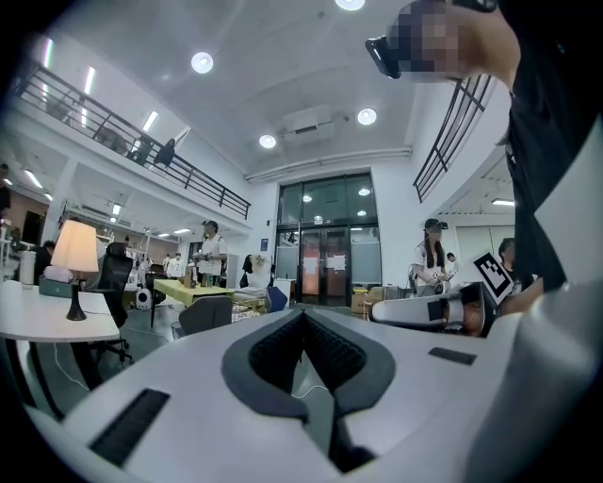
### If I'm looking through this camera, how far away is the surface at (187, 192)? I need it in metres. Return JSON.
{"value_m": 2.85}

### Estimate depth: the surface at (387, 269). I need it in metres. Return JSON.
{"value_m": 3.57}

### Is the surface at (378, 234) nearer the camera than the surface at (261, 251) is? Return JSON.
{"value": true}

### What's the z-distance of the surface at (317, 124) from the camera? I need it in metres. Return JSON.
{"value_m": 3.12}

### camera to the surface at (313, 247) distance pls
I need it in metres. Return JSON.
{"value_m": 4.68}

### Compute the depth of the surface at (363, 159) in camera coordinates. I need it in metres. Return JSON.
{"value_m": 4.34}

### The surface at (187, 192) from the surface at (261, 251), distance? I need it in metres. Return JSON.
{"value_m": 2.94}

